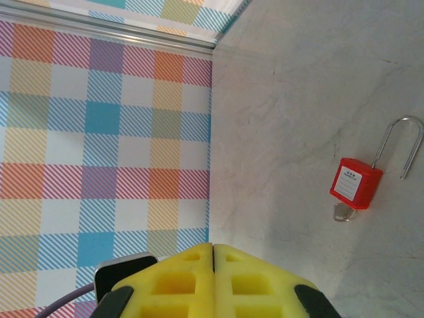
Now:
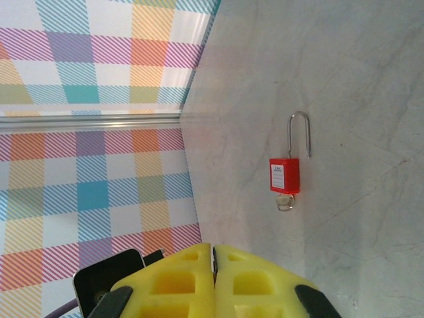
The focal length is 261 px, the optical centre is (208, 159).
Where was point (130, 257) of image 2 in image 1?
moved
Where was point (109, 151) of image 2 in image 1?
[127, 71]
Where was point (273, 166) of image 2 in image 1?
[344, 169]
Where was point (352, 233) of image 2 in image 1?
out of view
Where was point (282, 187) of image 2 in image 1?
[350, 198]
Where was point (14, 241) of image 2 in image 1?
[14, 151]
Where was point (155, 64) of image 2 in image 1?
out of view
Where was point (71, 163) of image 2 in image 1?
[82, 76]
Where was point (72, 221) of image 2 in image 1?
[78, 143]
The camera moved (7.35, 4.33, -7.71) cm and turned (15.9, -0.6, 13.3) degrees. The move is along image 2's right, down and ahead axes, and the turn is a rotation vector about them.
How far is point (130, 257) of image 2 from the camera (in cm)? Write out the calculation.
Same point in image 1: it moved, so can't triangulate
Depth by eye ≈ 17.3 cm
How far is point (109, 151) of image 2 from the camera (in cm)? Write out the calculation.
Same point in image 1: (127, 71)
Lens distortion: small
Without the rotation = (127, 71) rotated by (-15.9, 0.6, -13.3) degrees = (124, 165)
Disparity in x = 124 − 109 = 15 px
Pixels from centre = 124 − 208 = -84 px
Depth = (focal length × move right − pixels from centre × move ahead) / disparity = (261 × 7.35 − (-84) × (-7.71)) / 15 = (1918.35 − 647.64) / 15 = 1270.71 / 15 = 84.7 cm
